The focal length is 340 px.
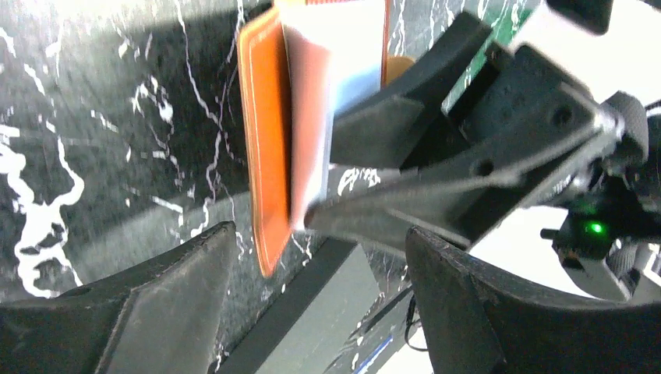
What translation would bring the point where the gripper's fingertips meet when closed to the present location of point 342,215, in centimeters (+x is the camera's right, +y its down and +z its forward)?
(1.1, -0.6, 0.6)

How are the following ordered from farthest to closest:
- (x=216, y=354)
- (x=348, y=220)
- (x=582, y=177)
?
1. (x=216, y=354)
2. (x=582, y=177)
3. (x=348, y=220)

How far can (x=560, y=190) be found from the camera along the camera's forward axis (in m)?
0.182

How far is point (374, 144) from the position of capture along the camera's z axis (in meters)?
0.200

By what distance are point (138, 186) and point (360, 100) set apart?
0.129m

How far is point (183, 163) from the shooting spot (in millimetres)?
159

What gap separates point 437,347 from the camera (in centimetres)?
10.9

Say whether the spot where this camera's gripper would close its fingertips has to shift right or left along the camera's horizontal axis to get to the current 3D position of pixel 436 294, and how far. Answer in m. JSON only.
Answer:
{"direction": "right", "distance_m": 0.039}

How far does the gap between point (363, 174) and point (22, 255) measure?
21.6cm

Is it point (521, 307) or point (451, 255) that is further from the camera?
point (451, 255)

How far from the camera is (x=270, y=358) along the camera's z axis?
9.09 inches

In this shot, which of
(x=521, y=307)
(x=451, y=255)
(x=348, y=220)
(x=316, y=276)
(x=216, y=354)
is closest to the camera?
(x=521, y=307)

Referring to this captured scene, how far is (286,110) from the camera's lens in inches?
5.67

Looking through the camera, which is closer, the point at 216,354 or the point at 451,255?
the point at 451,255

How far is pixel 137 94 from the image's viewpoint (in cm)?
13.4

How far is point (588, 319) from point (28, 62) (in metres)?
0.158

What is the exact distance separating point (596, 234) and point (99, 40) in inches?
11.04

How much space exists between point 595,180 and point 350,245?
16.0cm

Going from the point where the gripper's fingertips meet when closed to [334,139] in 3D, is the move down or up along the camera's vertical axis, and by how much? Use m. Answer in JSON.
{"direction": "up", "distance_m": 0.046}

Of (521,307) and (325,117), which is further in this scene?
(325,117)

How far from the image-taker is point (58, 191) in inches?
4.97

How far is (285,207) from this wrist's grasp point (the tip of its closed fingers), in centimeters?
2.1

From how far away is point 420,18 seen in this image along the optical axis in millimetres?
257

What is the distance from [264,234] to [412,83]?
11.1cm

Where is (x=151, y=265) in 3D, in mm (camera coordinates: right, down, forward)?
(-49, 21, 95)

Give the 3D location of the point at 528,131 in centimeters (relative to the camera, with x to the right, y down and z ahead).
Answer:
(8.0, -2.3, 13.2)

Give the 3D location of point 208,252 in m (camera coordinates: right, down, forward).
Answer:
(-0.040, 0.022, 0.117)
